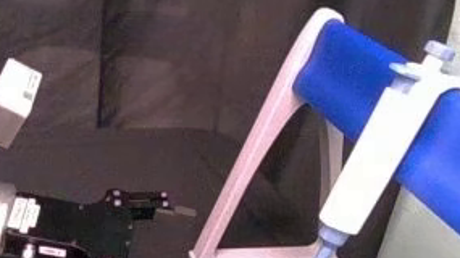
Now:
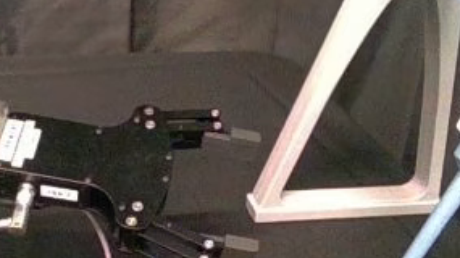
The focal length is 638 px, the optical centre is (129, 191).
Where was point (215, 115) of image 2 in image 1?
[164, 196]
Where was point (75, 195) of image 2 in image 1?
[63, 253]
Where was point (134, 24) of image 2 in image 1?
[102, 104]
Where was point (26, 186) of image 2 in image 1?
[29, 246]
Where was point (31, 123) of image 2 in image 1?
[32, 200]
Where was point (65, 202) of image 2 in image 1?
out of view
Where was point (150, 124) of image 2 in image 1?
[118, 202]
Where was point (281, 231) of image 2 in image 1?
out of view
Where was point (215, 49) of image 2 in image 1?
[168, 126]
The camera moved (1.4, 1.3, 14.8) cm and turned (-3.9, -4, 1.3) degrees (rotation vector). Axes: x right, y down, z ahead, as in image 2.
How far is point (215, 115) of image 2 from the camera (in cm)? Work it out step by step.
In image 1: (164, 196)
Lens distortion: small
Without the rotation = (164, 196) rotated by (3.9, 4, -1.3) degrees = (209, 151)
Parallax in y = 151 - 115 = 36 px
Pixels from centre = 151 - 191 = -40 px
Depth = (focal length * move down - pixels from centre * move ahead) / parallax = (638 * 1.3 - (-40) * 14.8) / 36 = (829.4 - (-592)) / 36 = 1421.4 / 36 = 39.5 cm
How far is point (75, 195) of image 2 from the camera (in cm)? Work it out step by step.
In image 1: (63, 253)
Lens distortion: small
Without the rotation = (63, 253) rotated by (3.9, 4, -1.3) degrees = (109, 210)
Parallax in x = 109 - 75 = 34 px
Pixels from centre = 109 - 129 = -20 px
Depth = (focal length * move right - pixels from centre * move ahead) / parallax = (638 * 1.4 - (-20) * 14.8) / 34 = (893.2 - (-296)) / 34 = 1189.2 / 34 = 35.0 cm
